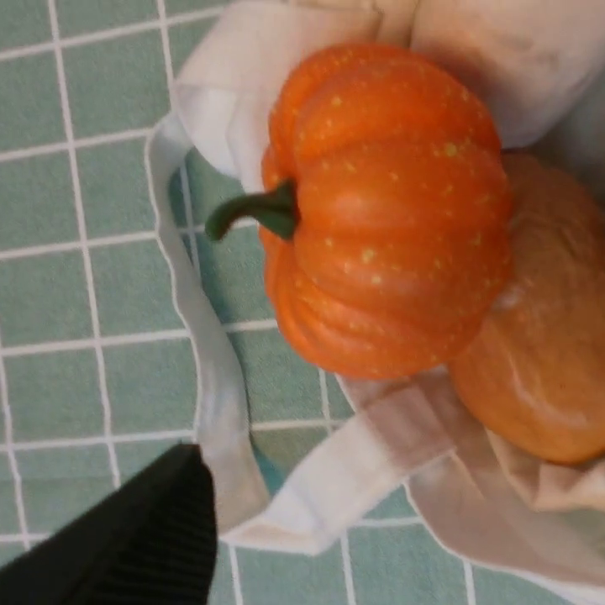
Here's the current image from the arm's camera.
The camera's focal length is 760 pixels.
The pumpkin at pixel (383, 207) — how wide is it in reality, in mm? The pumpkin at pixel (383, 207): about 75 millimeters.
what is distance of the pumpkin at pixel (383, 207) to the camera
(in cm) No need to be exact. I'd say 17 centimeters.
